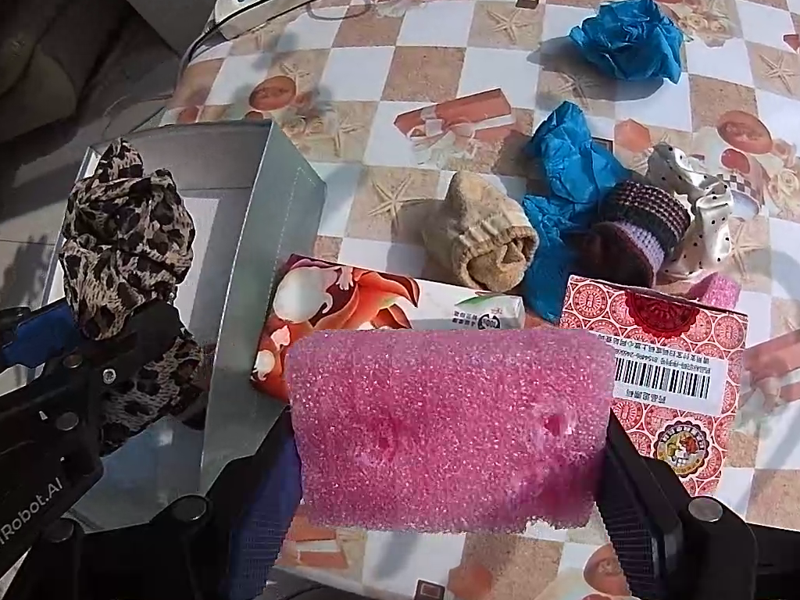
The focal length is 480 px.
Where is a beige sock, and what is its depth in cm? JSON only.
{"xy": [483, 239], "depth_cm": 28.0}
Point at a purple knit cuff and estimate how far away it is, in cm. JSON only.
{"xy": [639, 231], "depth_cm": 26.7}
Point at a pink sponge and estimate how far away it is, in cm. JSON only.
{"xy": [448, 430], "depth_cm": 9.7}
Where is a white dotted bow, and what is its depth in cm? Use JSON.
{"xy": [698, 216], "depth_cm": 26.6}
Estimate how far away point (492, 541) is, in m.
0.284
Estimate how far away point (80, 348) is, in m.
0.112
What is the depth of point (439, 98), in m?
0.376
